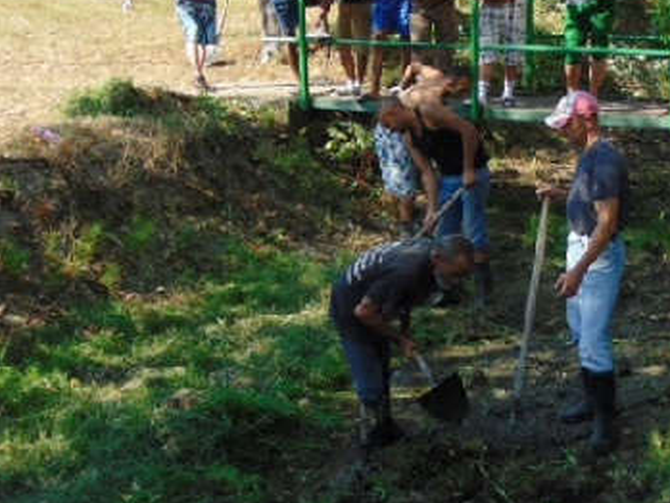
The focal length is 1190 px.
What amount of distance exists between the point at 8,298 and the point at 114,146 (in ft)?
6.81

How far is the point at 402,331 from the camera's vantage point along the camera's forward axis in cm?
672

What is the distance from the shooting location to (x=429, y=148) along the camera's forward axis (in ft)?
27.7

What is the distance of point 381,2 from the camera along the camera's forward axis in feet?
36.5

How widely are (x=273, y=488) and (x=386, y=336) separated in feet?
3.35

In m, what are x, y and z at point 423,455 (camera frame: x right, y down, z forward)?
(0.48, 1.11, 6.45)

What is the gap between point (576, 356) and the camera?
791 centimetres

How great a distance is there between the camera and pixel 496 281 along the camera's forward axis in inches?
380

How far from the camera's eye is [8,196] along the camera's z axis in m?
8.90

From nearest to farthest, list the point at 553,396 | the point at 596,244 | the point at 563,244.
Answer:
the point at 596,244, the point at 553,396, the point at 563,244

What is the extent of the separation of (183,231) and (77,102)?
1808 mm

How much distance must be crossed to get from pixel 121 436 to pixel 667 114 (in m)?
5.59

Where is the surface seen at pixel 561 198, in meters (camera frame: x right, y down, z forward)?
(1.34, -0.31, 7.00)

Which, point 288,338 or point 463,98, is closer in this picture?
point 288,338

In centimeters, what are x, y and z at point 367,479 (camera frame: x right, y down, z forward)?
(18, 122, 637)

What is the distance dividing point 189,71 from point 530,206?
4.10m

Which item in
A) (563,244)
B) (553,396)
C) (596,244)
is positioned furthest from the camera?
(563,244)

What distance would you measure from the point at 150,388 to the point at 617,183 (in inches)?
127

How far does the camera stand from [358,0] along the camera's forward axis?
10980mm

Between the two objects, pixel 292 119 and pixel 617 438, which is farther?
pixel 292 119

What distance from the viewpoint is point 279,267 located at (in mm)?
9791

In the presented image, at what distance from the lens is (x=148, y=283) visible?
905 centimetres
